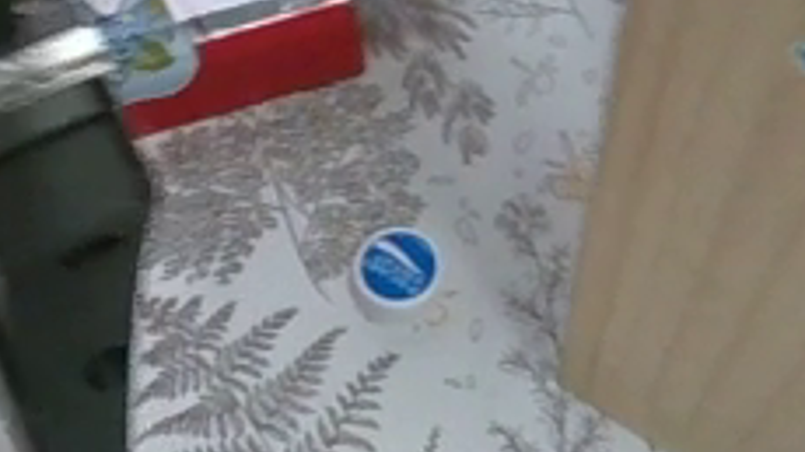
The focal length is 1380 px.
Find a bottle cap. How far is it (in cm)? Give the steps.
Pixel: (397, 264)
Endpoints: (395, 229), (395, 320)
Size in the image = 320 − 229 = 91 px
Real size ≈ 3.0 cm
Distance from the camera = focal length × real size ÷ size in the image = 1380 × 3.0 ÷ 91 = 45.5 cm
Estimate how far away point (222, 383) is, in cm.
45.4
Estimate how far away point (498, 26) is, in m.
0.49
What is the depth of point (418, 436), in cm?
43.6
